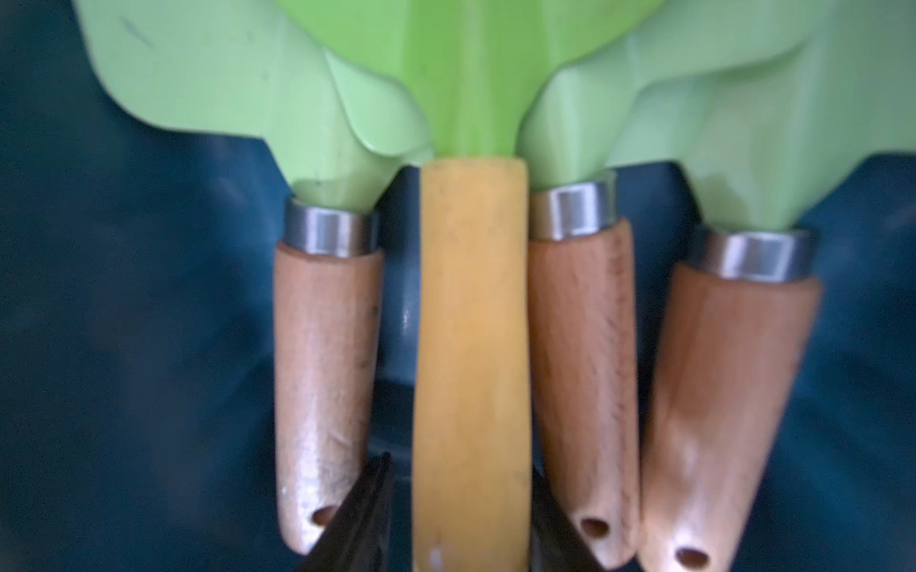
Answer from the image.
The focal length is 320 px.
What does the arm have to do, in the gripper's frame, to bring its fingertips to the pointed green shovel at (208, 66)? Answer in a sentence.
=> The fingertips will meet the pointed green shovel at (208, 66) after a gripper-frame move of 2 inches to the left, 4 inches up and 0 inches forward.
